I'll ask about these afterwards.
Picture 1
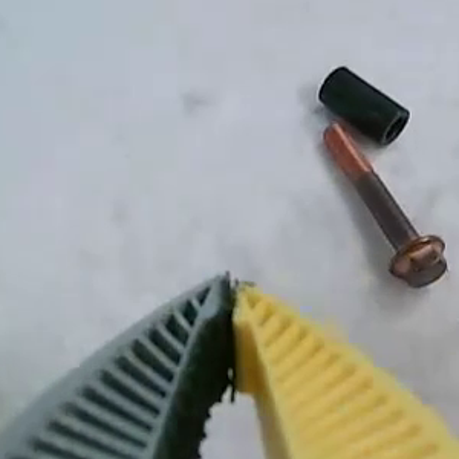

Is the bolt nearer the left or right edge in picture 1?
Right

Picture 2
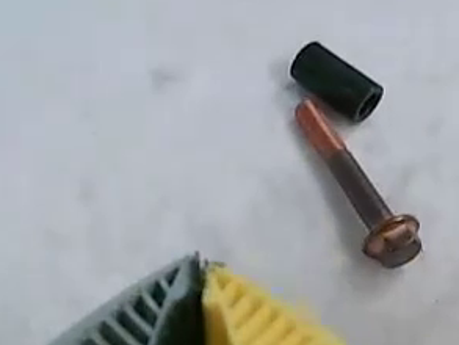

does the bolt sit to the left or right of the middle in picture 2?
Right

